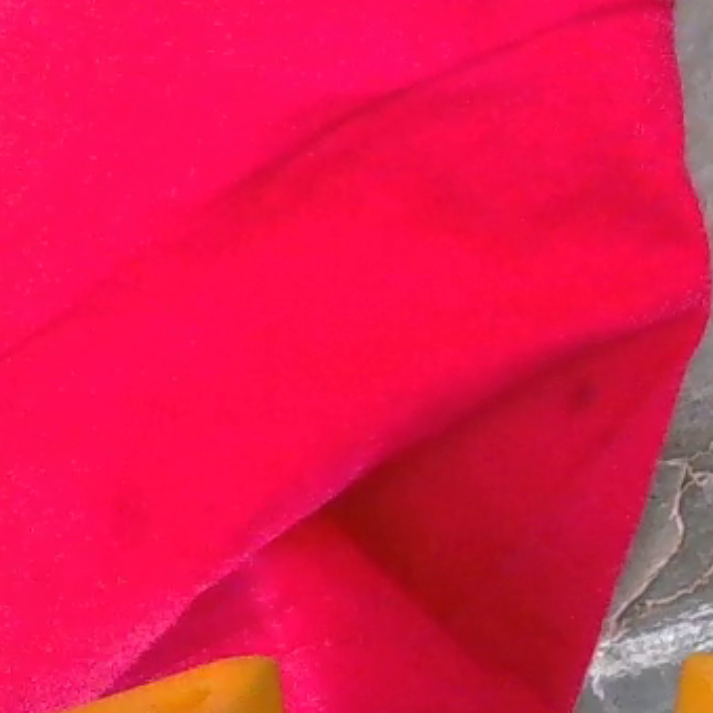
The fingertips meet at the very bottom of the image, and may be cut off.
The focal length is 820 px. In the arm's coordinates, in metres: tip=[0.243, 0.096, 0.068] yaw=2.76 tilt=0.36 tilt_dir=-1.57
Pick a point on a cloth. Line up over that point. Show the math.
Cloth: pixel (253, 274)
Going straight down, the gripper lands at: (520, 546)
Offset right in the picture ≈ -0.047 m
Offset up in the picture ≈ 0.048 m
Picture right, in the arm's axes = (cos(yaw), sin(yaw)) = (cos(2.76), sin(2.76)) = (-0.928, 0.372)
Picture up, in the arm's axes = (-sin(yaw), cos(yaw)) = (-0.372, -0.928)
Move = offset right × picture right + offset up × picture up = -0.047 × (-0.928, 0.372) + 0.048 × (-0.372, -0.928) = (0.026, -0.062) m
Goal = tip + move = (0.243, 0.096) + (0.026, -0.062) = (0.269, 0.034) m
Length of the move = √(0.026² + (-0.062)²) = 0.067 m
Already lined up (within 0.02 m)? 0.067 ≥ 0.02, so no
